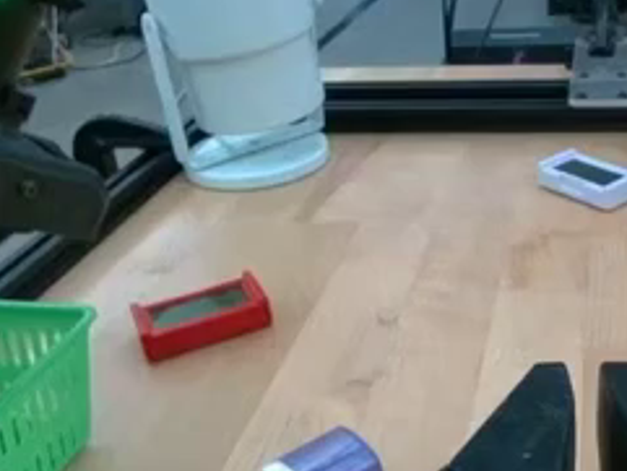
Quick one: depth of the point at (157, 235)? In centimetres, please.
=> Its depth is about 55.4 cm.
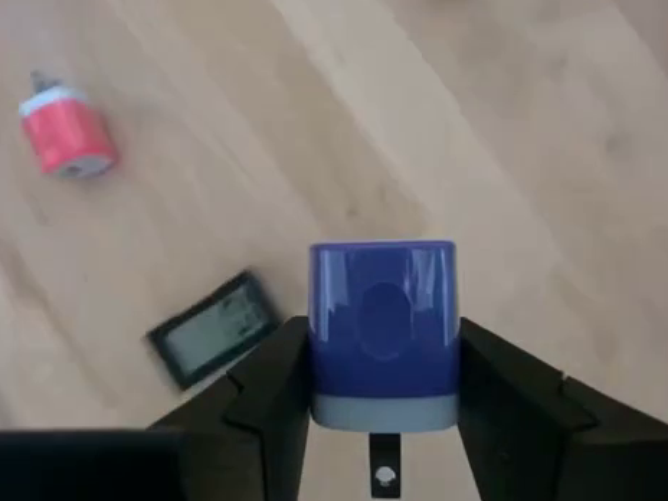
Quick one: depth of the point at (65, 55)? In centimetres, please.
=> Its depth is about 24.7 cm.
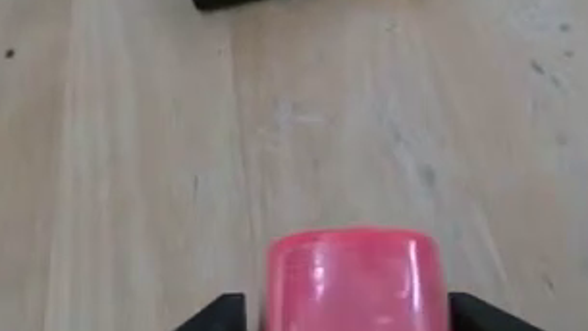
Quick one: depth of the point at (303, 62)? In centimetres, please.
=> Its depth is about 15.5 cm.
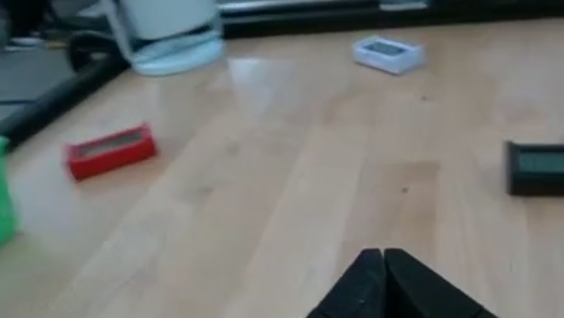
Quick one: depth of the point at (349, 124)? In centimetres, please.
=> Its depth is about 35.7 cm.
